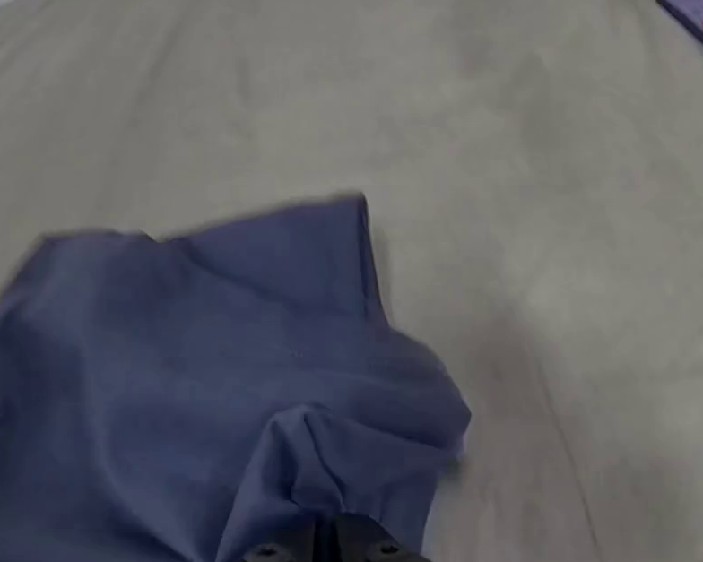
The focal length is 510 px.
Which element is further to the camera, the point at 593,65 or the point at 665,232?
the point at 593,65

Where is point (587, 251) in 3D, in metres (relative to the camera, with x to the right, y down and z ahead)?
(0.091, -0.012, 0.182)

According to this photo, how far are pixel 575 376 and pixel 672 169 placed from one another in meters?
0.119

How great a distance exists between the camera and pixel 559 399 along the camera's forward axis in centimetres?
15.1

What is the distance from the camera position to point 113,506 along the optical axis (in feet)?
0.455

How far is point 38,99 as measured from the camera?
0.357 meters

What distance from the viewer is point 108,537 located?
0.134 m

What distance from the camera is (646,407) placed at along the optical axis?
143 mm

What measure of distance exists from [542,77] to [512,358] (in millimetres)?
170

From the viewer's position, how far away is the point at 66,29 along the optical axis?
0.471m

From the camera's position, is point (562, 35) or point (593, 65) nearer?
point (593, 65)

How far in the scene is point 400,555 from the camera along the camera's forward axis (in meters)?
0.083

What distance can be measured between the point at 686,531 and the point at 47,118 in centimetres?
43.8

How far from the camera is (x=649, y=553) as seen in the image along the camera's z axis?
4.60 inches

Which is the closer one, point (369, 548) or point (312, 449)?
point (369, 548)

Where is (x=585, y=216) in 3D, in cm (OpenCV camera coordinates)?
(9.5, -2.7, 19.2)

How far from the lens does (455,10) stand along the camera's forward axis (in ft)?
1.015

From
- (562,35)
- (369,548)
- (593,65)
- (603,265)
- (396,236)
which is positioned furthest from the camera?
(562,35)

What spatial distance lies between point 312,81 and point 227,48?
3.77 inches

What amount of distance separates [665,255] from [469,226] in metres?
0.080

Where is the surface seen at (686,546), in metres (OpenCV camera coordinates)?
(0.099, 0.076, 0.115)

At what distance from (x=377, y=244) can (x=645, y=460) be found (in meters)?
0.125

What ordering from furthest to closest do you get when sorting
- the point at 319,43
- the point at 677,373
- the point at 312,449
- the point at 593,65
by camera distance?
the point at 319,43, the point at 593,65, the point at 677,373, the point at 312,449
